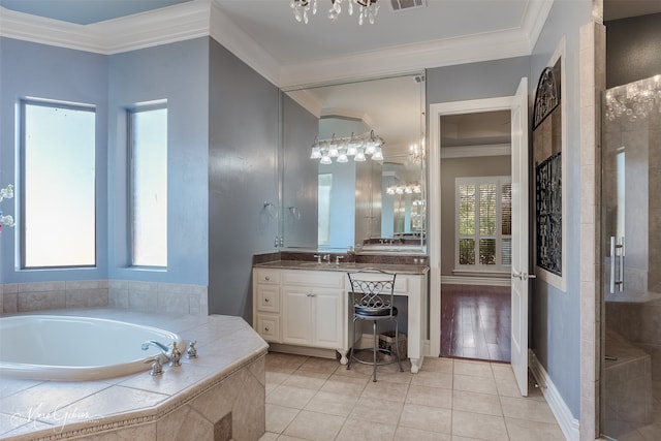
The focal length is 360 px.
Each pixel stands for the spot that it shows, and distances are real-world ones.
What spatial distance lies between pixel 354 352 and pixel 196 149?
7.69ft

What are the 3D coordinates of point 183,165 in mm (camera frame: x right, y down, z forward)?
(-1189, -442, 2908)

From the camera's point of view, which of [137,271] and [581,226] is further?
[137,271]

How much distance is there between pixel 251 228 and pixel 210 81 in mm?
1347

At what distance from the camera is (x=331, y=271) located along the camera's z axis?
3.25 m

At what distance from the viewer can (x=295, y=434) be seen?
6.98 ft

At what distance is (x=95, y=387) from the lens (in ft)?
5.17

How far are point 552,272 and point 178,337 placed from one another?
250 centimetres

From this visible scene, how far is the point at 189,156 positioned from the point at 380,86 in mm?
1992

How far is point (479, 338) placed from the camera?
3922mm

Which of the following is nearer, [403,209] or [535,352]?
[535,352]

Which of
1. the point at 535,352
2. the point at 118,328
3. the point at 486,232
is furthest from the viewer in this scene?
the point at 486,232

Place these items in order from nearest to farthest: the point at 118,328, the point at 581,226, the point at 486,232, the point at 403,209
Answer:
1. the point at 581,226
2. the point at 118,328
3. the point at 403,209
4. the point at 486,232

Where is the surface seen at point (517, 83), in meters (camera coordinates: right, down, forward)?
(1.69, -1.24, 3.25)

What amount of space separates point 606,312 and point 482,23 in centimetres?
246

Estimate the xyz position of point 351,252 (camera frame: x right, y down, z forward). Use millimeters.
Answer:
(219, 332, 3730)

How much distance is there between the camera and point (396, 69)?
11.7 ft

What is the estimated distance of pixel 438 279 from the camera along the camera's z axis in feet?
11.2

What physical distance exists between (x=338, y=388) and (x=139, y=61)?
3.14 meters

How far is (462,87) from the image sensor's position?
339cm

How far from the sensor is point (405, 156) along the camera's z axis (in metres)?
3.61

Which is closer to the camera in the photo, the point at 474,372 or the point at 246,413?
the point at 246,413

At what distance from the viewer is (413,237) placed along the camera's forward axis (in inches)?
140
